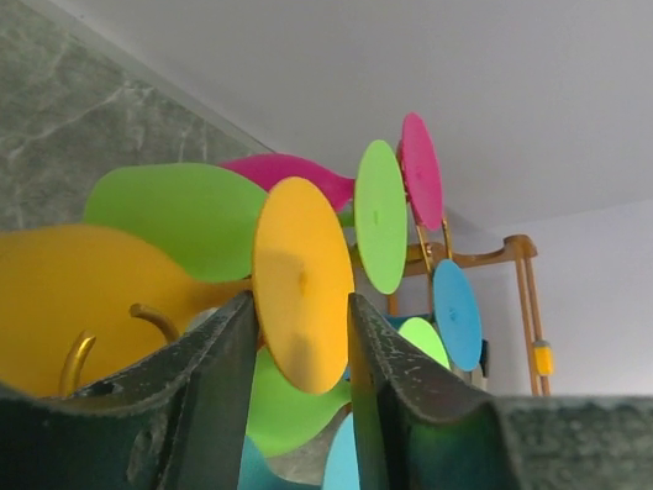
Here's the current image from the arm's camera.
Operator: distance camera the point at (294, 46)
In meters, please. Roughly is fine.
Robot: Looking through the camera, the point at (294, 46) is about 0.56 m away.
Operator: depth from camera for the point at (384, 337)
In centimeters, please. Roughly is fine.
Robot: From where the picture was taken, the point at (384, 337) is about 10 cm away.
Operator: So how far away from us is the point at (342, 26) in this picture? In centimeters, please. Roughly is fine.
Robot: Measured from the camera, the point at (342, 26) is 53 cm away.
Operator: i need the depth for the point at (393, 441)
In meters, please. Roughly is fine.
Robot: Measured from the camera, the point at (393, 441) is 0.07 m away.
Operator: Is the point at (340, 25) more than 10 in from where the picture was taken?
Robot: Yes.
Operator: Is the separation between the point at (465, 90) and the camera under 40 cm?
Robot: No.
